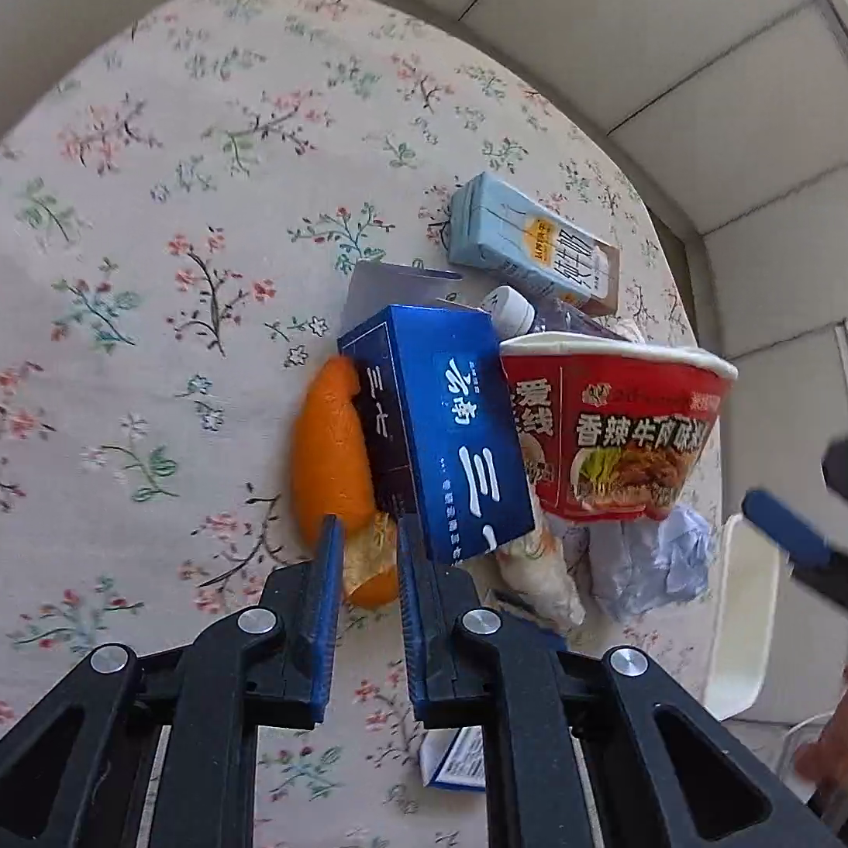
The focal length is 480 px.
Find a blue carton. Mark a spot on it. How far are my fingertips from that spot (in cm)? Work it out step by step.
Where the fingertips would meet: at (372, 538), depth ≈ 13.1 cm
Blue carton: at (432, 401), depth ≈ 18.6 cm
Ahead = object depth − fingertip depth = 18.6 − 13.1 = 5.5 cm
Right of the fingertips ≈ 2.3 cm
Down from the fingertips ≈ -3.9 cm
Straight-line distance = √(ahead² + right² + down²) = √(5.5² + 2.3² + (-3.9)²) = 7.1 cm
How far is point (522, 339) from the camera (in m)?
0.20
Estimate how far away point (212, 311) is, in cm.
19.3
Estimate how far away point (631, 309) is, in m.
0.35
